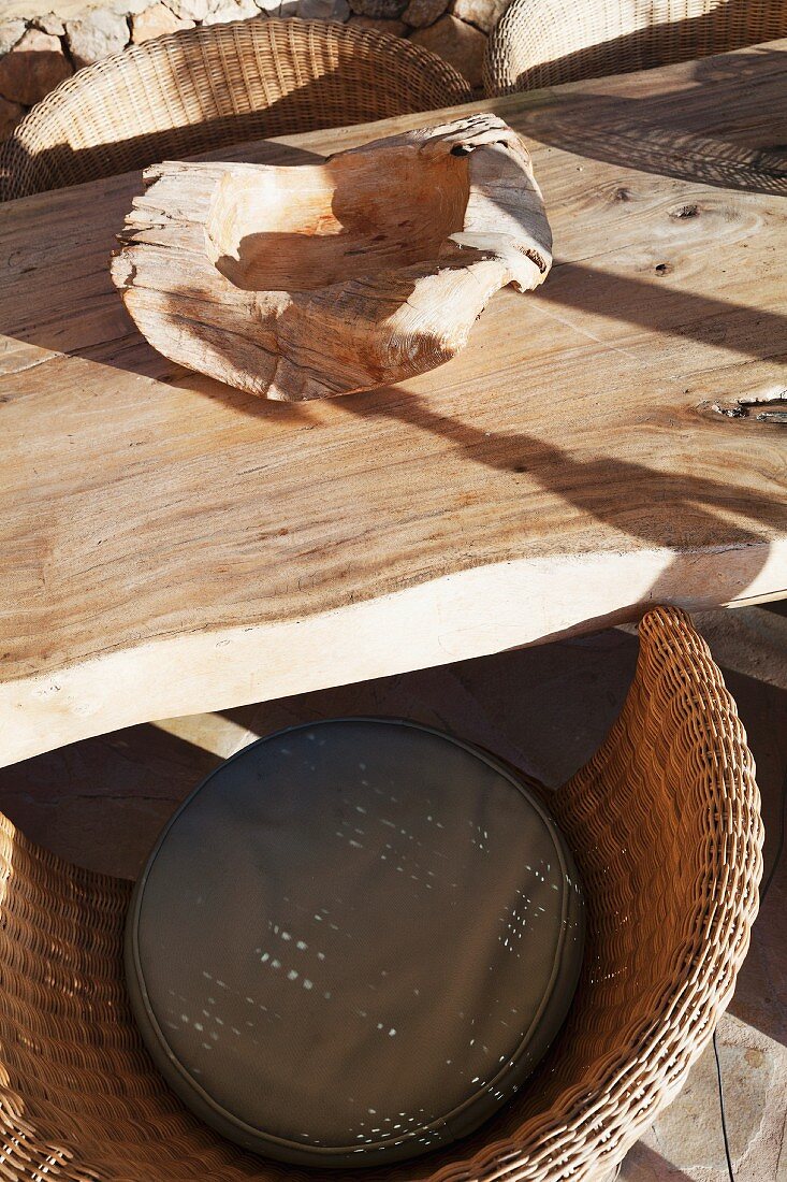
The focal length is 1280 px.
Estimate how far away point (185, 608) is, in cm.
125.4
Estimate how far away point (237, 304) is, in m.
1.385
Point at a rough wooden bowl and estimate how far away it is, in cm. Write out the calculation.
Pixel: (332, 257)
Opposite edges: (127, 299), (544, 214)
Size in pixels = √((544 - 127)² + (299 - 214)²) = 426 px
True size ≈ 47.7 cm
Distance from the camera = focal length · true size / size in pixels = 1280 · 47.7 / 426 = 143.3 cm
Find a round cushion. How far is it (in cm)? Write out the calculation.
Pixel: (353, 942)
Opposite edges: (169, 1080), (541, 804)
Size in pixels = √((541 - 169)² + (1080 - 804)²) = 463 px
True size ≈ 45.6 cm
Distance from the camera = focal length · true size / size in pixels = 1280 · 45.6 / 463 = 126.1 cm
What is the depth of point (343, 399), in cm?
142.0
